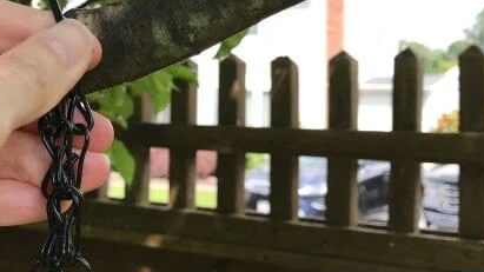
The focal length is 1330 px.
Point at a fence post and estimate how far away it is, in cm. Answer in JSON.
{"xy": [482, 124], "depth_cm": 178.1}
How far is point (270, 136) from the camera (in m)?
1.994
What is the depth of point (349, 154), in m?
1.898
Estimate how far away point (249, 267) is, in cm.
196.2
